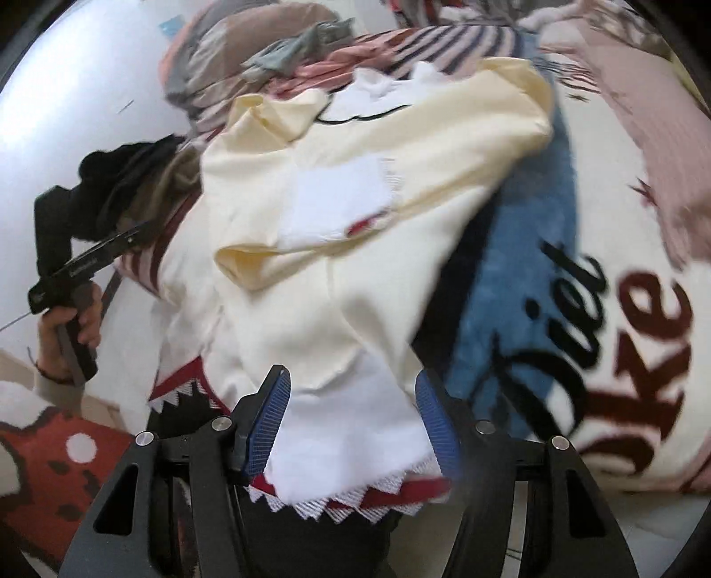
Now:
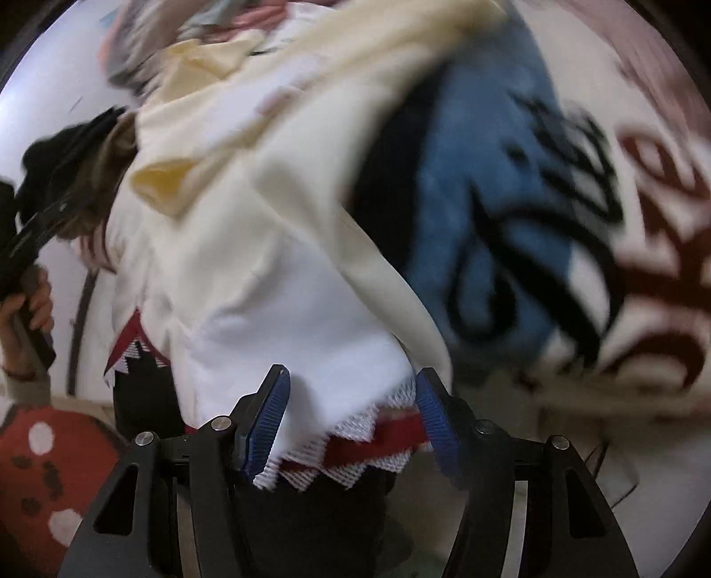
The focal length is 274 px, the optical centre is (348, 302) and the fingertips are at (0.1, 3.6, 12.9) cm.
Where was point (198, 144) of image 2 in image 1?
[282, 237]
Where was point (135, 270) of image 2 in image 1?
[201, 320]
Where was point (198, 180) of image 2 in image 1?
[279, 268]
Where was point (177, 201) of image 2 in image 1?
[255, 279]
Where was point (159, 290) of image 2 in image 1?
[228, 349]
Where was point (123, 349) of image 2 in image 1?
[176, 384]
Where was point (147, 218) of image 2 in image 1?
[218, 279]
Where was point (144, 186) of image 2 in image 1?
[226, 260]
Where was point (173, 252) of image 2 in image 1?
[249, 324]
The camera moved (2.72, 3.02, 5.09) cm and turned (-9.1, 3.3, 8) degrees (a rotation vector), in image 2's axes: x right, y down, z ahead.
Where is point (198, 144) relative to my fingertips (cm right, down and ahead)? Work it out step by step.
Same point in image 1: (282, 237)
Lens distortion: too large to triangulate
Estimated depth ≈ 13.6 cm
Right of the camera ≈ -9.7 cm
Down from the camera ≈ -10.2 cm
From the fingertips = (right, down, depth) − fingertips = (-9.7, -10.2, 13.6) − (0.1, 3.6, 12.9) = (-9.8, -13.8, 0.7) cm
Would closing now pinch that exact spot? no
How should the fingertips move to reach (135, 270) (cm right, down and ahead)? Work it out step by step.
Same point in image 1: (201, 320)
Lens distortion: too large to triangulate
Estimated depth ≈ 18.4 cm
Right of the camera ≈ -18.6 cm
Down from the camera ≈ -2.8 cm
From the fingertips = (right, down, depth) − fingertips = (-18.6, -2.8, 18.4) − (0.1, 3.6, 12.9) = (-18.7, -6.4, 5.5) cm
Would closing now pinch that exact spot? no
